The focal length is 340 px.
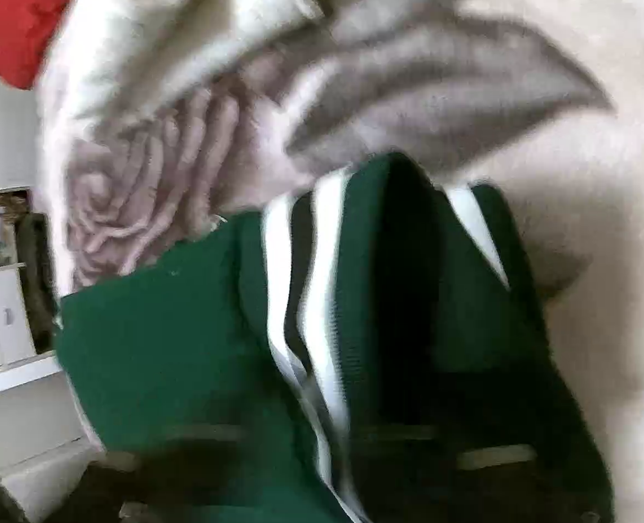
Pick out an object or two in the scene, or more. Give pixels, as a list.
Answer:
- green garment [199, 362]

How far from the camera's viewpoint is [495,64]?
0.146 metres

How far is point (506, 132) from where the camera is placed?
155mm

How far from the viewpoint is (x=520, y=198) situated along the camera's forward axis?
159 mm

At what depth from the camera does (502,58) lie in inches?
5.63

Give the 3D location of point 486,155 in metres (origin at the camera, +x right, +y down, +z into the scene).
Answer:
(0.091, -0.059, 0.164)

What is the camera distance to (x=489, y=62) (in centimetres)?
14.8

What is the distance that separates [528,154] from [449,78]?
6.0 centimetres

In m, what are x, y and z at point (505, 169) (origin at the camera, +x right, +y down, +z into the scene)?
(0.100, -0.051, 0.160)

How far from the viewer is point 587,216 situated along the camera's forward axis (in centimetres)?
14.0

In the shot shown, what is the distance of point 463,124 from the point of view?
16.5 centimetres

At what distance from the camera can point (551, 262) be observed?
15.5 centimetres
